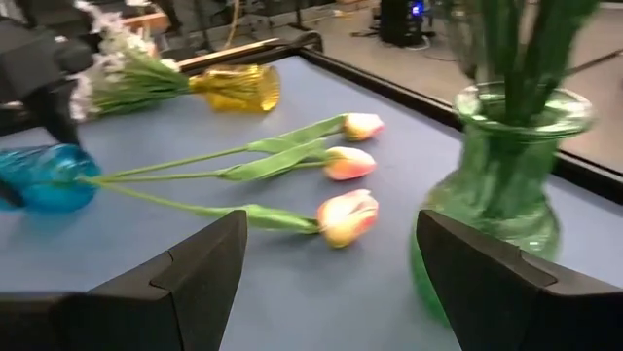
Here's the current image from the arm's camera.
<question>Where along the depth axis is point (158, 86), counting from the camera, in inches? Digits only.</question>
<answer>19.5</answer>
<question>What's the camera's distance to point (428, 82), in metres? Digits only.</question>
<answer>2.431</answer>
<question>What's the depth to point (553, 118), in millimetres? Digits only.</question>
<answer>118</answer>
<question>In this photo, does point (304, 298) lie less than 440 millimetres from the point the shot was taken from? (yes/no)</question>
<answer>Yes</answer>
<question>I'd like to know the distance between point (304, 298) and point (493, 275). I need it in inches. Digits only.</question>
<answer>6.5</answer>
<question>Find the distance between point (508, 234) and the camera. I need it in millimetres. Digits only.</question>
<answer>142</answer>
